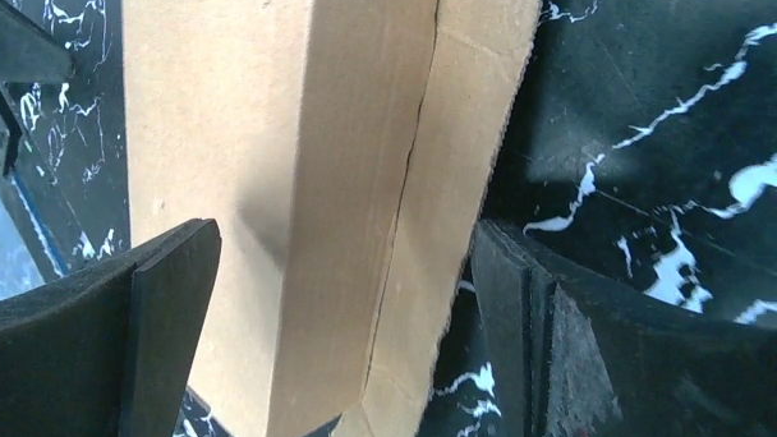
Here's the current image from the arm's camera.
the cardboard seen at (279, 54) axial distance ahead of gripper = 27 millimeters.
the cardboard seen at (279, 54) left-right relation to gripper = Left.
